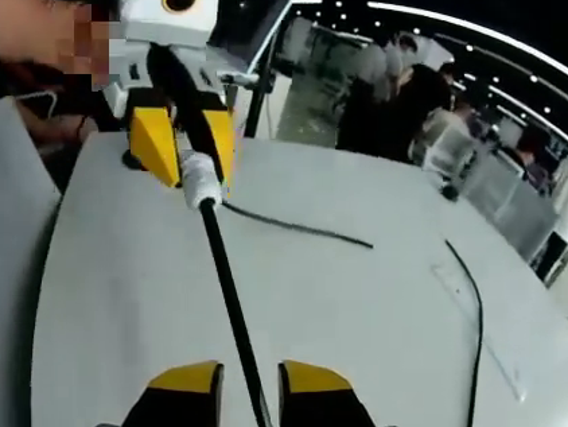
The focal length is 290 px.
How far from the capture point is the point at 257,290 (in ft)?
1.015

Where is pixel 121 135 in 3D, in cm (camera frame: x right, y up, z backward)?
(-32.9, 16.8, -50.7)

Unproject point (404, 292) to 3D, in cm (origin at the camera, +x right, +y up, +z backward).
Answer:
(18.2, -11.4, -38.8)

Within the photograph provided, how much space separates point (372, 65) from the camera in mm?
2708

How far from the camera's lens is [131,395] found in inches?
6.67

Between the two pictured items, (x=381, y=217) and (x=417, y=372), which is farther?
(x=381, y=217)

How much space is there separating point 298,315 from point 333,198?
0.974 ft

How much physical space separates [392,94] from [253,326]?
289.6 centimetres

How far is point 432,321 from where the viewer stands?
0.357 meters

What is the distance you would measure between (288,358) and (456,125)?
114.38 inches

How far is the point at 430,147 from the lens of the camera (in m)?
2.530

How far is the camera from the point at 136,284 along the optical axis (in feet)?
0.845

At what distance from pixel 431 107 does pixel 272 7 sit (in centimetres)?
258.4

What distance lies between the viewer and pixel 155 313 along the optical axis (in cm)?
24.2

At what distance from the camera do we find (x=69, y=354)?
17.0cm

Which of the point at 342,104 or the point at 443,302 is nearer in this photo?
the point at 443,302

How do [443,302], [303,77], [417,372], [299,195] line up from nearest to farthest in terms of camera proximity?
[417,372] < [443,302] < [299,195] < [303,77]

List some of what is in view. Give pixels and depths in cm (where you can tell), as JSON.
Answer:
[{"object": "cable", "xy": [228, 282]}, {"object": "gland", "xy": [198, 177], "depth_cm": 13.9}]
